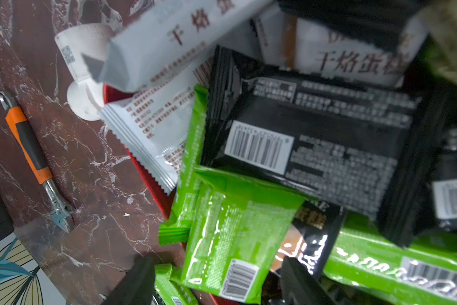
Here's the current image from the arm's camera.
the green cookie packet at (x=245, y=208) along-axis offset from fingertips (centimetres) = 1
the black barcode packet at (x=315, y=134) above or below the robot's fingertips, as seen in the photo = above
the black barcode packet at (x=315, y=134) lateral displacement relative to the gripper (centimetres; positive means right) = +4
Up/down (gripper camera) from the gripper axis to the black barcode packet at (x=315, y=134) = up
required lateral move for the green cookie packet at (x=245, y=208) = right
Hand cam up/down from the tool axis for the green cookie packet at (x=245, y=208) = up
